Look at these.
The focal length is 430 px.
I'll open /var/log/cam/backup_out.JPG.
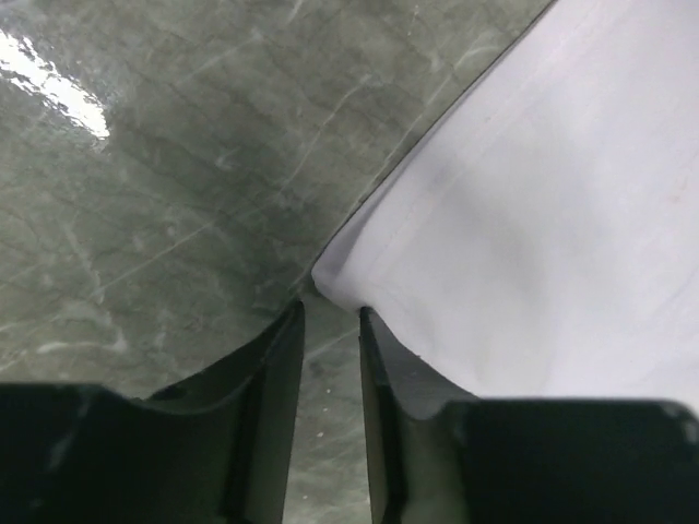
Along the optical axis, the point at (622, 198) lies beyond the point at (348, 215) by 35 mm.
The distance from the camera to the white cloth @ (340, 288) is 152 mm.
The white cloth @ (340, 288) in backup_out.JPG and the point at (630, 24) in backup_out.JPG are 129 mm apart.
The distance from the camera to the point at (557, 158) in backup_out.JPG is 154 mm.
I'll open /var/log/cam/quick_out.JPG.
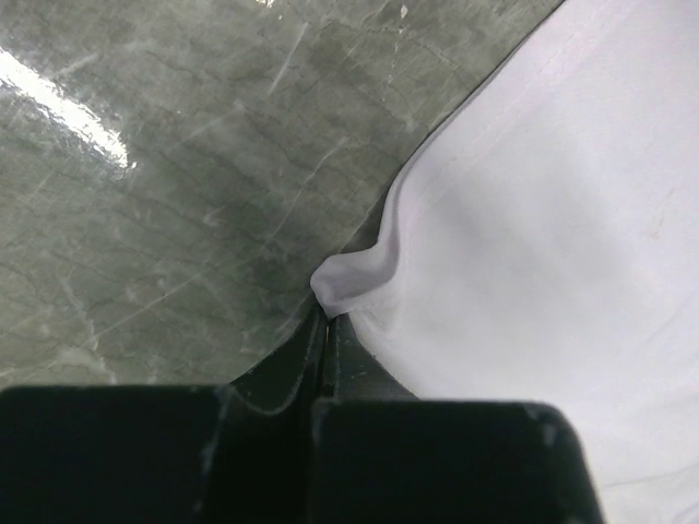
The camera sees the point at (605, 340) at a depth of 207 mm.
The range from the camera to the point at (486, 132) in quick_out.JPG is 141 mm.
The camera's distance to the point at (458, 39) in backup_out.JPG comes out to 122 mm.
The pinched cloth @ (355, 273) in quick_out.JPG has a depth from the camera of 148 mm.
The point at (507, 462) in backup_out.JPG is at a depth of 30 mm.
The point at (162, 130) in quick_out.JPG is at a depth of 113 mm.
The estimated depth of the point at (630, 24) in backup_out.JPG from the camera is 137 mm.
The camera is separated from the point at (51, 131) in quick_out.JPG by 106 mm.
